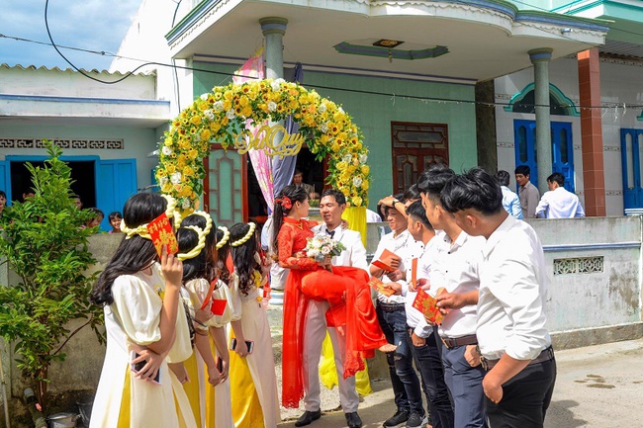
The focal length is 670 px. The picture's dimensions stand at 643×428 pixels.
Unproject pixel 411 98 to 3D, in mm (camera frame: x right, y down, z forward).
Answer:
(1701, -2200, 12656)

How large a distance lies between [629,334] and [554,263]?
143cm

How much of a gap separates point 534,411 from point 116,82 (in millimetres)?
9819

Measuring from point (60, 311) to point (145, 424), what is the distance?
79.5 inches

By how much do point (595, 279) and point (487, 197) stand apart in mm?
5767

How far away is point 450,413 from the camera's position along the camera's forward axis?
4082 mm

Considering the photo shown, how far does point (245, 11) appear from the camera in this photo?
28.4ft

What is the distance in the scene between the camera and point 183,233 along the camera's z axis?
3482 millimetres

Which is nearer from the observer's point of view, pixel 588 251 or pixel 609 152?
pixel 588 251

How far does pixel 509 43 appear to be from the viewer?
10.7 meters

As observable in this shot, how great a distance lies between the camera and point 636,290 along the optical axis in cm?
823

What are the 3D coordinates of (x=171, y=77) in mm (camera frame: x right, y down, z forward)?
(-2469, -2249, 10969)

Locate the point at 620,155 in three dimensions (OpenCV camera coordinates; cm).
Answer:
(666, -130, 1481)

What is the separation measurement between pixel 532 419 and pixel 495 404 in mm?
154

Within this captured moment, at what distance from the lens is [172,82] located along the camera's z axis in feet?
35.9

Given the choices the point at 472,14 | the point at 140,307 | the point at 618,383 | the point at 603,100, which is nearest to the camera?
the point at 140,307

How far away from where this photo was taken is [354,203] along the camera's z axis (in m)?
6.65

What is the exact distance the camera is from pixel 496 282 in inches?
105

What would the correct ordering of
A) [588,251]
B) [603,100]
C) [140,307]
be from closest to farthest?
[140,307]
[588,251]
[603,100]

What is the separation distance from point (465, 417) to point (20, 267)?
328 centimetres

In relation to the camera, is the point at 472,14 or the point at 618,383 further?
the point at 472,14

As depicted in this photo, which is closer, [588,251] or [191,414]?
[191,414]

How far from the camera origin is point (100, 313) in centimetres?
492
